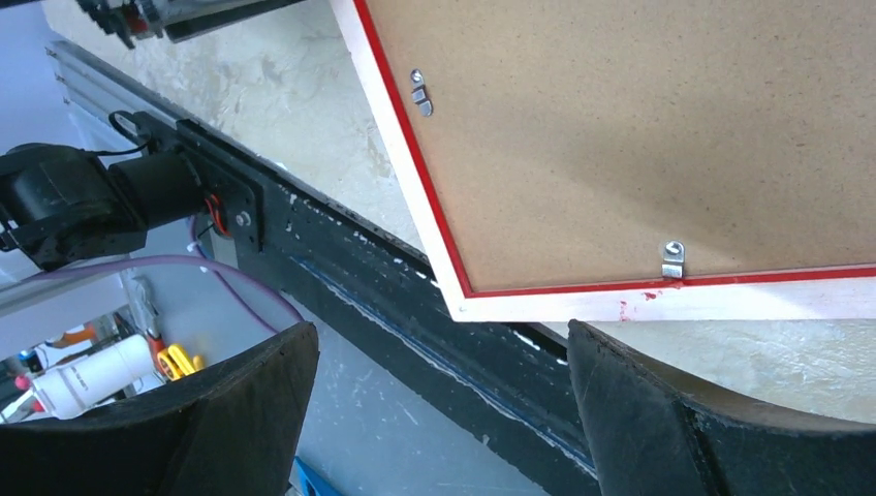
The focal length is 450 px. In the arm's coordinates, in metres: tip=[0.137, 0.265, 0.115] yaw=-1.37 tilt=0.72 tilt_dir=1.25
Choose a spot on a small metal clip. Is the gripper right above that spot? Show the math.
Small metal clip: at (674, 248)
Spot straight below the gripper: (566, 233)
Gap right in the image ~ 0.048 m
Gap up in the image ~ 0.007 m (measured in the arm's xy plane; from this camera angle, the point appears below the landing spot)
Image right, in the arm's axes = (cos(yaw), sin(yaw)) = (cos(-1.37), sin(-1.37)) = (0.199, -0.980)
Image up, in the arm's axes = (-sin(yaw), cos(yaw)) = (0.980, 0.199)
Move = gap right * image right + gap up * image up = 0.048 * (0.199, -0.980) + 0.007 * (0.980, 0.199) = (0.016, -0.046) m
New position = tip + move = (0.137, 0.265) + (0.016, -0.046) = (0.153, 0.219) m
Length of the move = sqrt(0.016**2 + (-0.046)**2) = 0.049 m
Lined up (within 0.02 m)? 0.049 >= 0.02, so no
